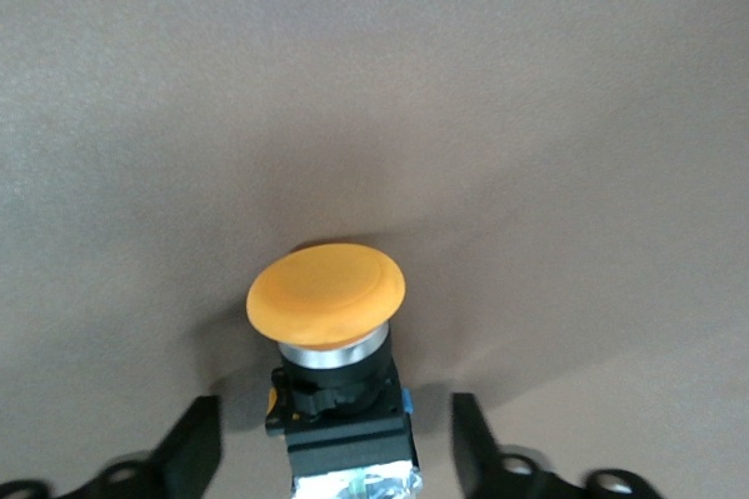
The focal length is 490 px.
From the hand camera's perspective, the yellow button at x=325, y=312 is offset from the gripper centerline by 2 in up.
